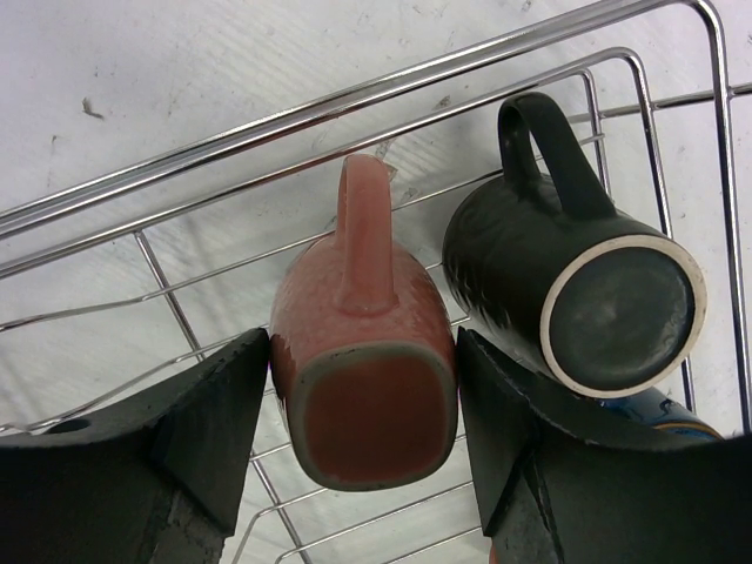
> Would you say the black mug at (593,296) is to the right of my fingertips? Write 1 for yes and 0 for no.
1
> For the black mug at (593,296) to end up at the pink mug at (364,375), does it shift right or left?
Left
